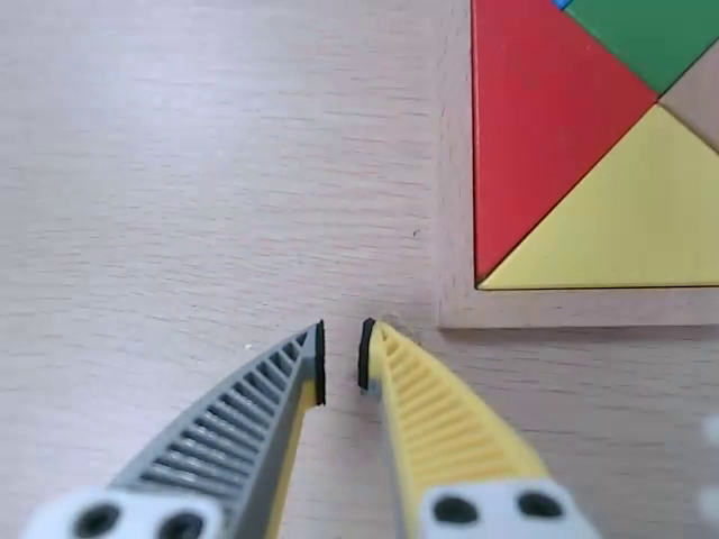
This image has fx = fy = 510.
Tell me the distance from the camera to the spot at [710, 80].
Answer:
Seen from the camera, the spot at [710, 80] lies at a depth of 0.136 meters.
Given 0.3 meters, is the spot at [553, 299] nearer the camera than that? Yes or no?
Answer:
Yes
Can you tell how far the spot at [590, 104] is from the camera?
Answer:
The distance from the camera to the spot at [590, 104] is 0.136 meters.
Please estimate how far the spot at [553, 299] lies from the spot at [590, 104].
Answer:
The Euclidean distance from the spot at [553, 299] to the spot at [590, 104] measures 0.053 meters.
